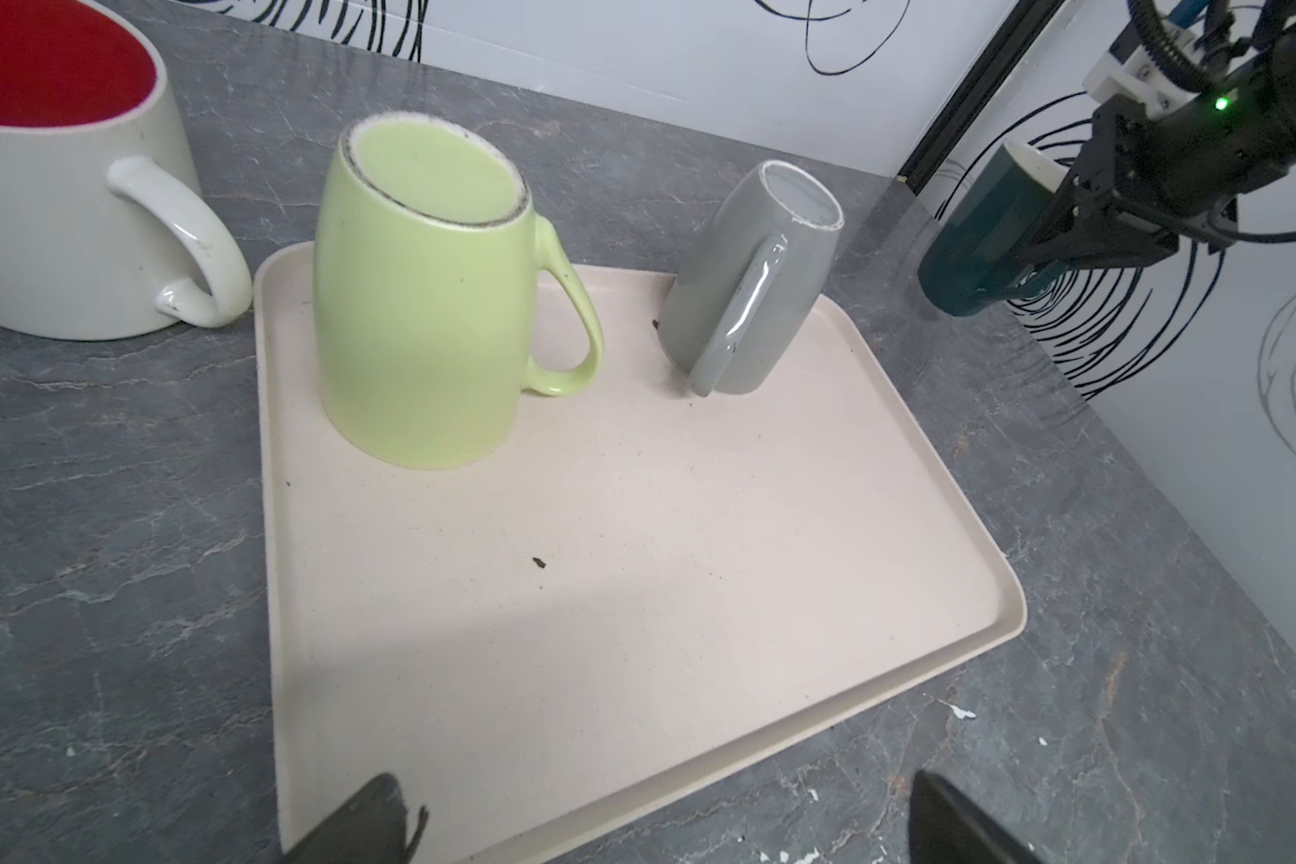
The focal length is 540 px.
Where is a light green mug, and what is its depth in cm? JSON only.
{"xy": [433, 252], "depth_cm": 16.7}
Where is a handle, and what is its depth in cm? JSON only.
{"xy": [138, 178], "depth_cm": 17.4}
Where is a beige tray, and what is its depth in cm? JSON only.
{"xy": [775, 570], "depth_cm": 28.2}
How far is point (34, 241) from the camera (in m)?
0.173
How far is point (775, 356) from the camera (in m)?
0.327
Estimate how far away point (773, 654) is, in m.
0.255
